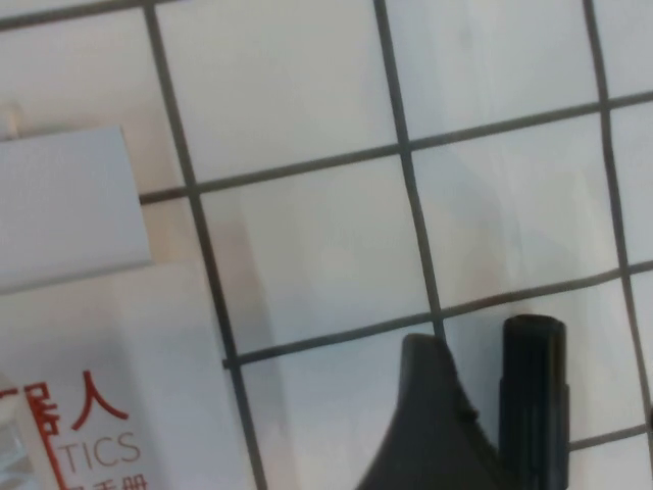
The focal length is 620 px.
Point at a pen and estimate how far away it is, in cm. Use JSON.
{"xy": [533, 388], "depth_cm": 13.5}
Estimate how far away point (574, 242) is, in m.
0.145
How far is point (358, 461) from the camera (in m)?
0.143
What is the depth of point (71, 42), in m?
0.127
